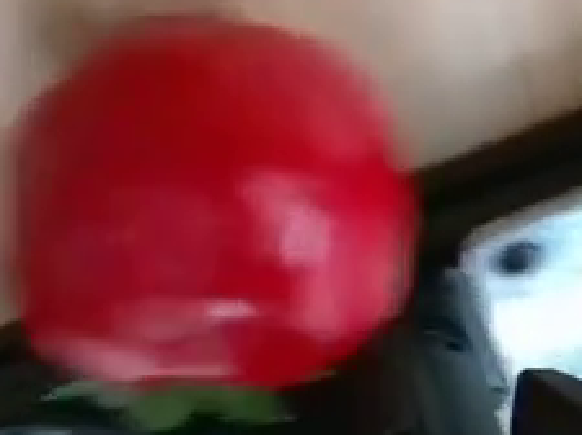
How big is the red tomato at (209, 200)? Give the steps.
Actual size ≈ 6.5 cm
Endpoints: (17, 197), (415, 205)
Size in the image = sqrt((415 - 17)^2 + (205 - 197)^2) = 398 px
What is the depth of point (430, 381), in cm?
16.0
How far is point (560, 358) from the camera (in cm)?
20.6
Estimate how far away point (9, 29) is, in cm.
16.0
